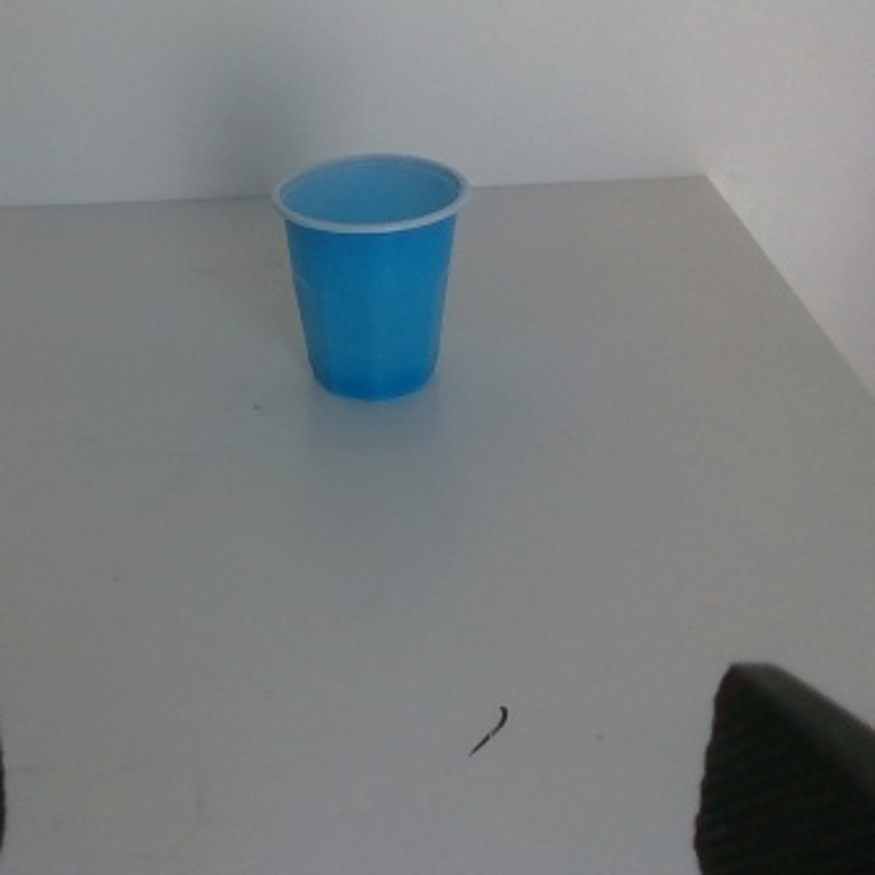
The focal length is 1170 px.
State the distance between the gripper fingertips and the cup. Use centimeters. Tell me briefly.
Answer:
30.1 centimetres away.
